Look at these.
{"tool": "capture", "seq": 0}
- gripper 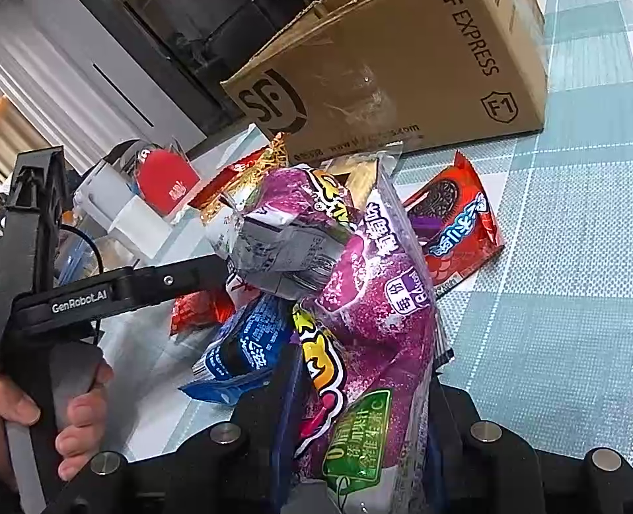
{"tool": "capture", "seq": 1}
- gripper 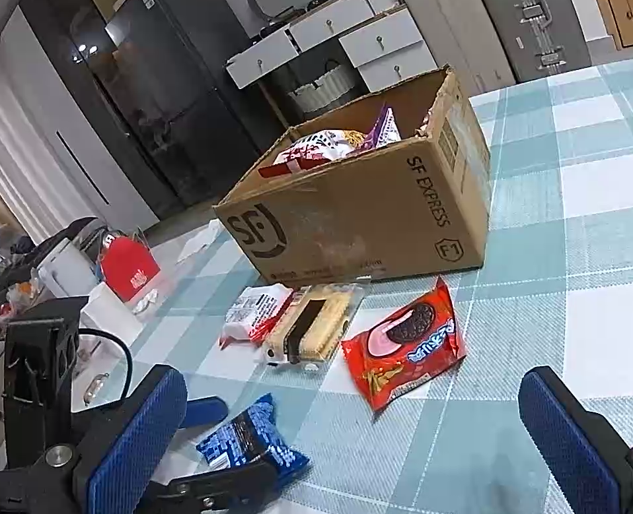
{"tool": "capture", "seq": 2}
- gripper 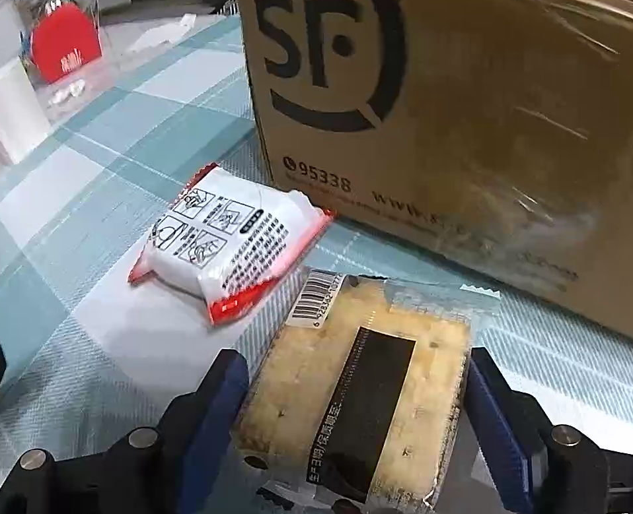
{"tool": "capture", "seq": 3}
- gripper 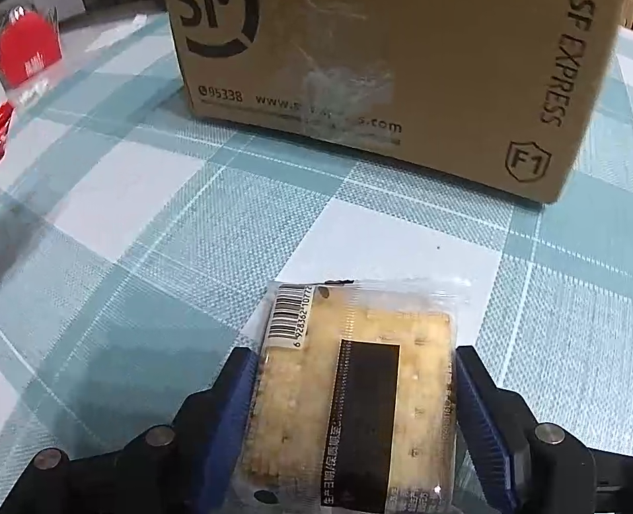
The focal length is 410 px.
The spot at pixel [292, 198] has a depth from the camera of 175 millimetres.
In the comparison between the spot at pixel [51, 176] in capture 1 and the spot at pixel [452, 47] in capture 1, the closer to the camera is the spot at pixel [452, 47] in capture 1.
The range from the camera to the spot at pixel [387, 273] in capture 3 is 148 millimetres.
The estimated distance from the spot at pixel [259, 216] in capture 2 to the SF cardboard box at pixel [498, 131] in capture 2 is 84 millimetres.
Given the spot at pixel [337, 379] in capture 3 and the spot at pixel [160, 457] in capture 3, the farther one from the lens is the spot at pixel [337, 379] in capture 3.
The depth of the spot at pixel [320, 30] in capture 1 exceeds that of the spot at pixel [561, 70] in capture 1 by 342 millimetres.
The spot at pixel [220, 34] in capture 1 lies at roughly 2060 millimetres from the camera.
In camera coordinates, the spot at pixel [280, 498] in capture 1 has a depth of 200 millimetres.
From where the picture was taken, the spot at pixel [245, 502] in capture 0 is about 63 millimetres away.
